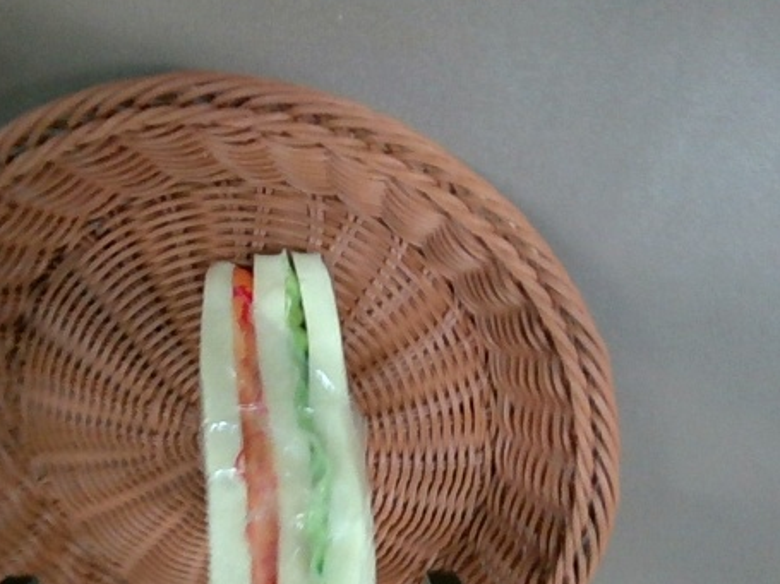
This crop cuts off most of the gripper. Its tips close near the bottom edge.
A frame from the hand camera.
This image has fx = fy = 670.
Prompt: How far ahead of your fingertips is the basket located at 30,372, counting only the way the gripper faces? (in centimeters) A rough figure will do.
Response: about 14 cm

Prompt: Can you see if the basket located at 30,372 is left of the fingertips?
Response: yes

